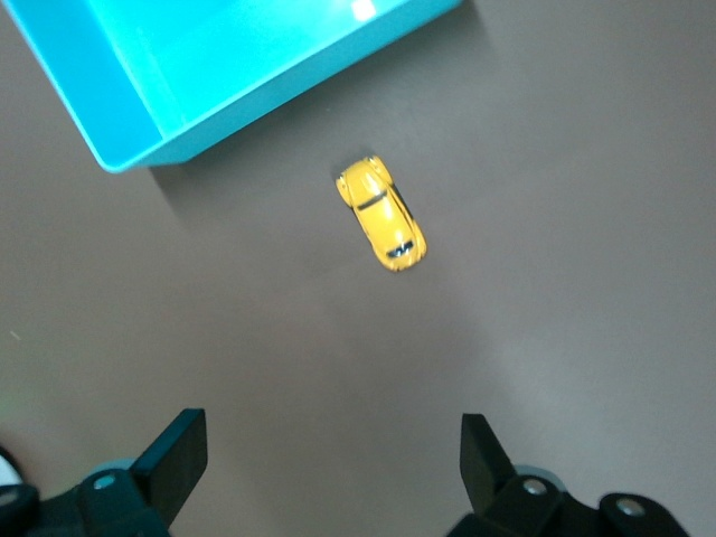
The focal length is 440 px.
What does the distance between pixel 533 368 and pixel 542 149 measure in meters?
0.210

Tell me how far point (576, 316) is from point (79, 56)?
1.620 ft

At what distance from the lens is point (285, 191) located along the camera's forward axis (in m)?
0.416

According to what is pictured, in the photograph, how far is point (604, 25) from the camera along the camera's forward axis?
36.1 centimetres

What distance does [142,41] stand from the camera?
39.9 cm

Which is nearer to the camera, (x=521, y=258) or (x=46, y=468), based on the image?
(x=521, y=258)

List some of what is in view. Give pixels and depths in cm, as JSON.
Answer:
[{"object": "bin", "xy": [111, 102], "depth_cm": 36.4}, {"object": "car", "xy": [384, 212], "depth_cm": 38.0}]

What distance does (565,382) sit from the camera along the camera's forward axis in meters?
0.429

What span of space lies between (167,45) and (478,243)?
0.343 metres

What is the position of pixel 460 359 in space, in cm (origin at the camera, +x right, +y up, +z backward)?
(9.9, -8.7, -43.4)

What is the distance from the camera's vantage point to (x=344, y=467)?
1.546ft

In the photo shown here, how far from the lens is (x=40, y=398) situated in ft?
1.606

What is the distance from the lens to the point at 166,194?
16.78 inches

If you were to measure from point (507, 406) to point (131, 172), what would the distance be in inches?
17.46

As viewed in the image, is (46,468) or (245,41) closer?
(245,41)

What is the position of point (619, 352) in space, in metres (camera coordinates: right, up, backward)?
(0.250, -0.077, -0.418)

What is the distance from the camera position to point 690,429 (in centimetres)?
42.7

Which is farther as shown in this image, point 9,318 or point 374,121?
point 9,318
